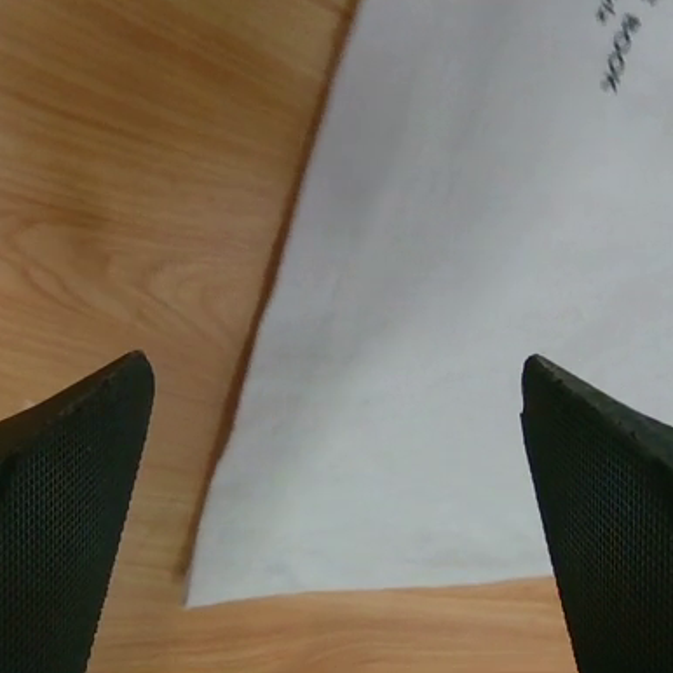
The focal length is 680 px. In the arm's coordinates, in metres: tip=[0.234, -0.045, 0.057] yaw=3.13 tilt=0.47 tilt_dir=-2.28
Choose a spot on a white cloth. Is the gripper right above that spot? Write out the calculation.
White cloth: at (557, 293)
Going straight down, the gripper lands at: (279, 271)
Offset right in the picture ~ 0.094 m
Offset up in the picture ~ -0.023 m
Picture right, in the arm's axes = (cos(yaw), sin(yaw)) = (cos(3.13), sin(3.13)) = (-1.000, 0.012)
Picture up, in the arm's axes = (-sin(yaw), cos(yaw)) = (-0.012, -1.000)
Move = offset right * picture right + offset up * picture up = 0.094 * (-1.000, 0.012) + (-0.023) * (-0.012, -1.000) = (-0.094, 0.024) m
New position = tip + move = (0.234, -0.045) + (-0.094, 0.024) = (0.140, -0.021) m
Distance to move = sqrt((-0.094)**2 + 0.024**2) = 0.097 m
Lined up (within 0.02 m)? 0.097 >= 0.02, so no
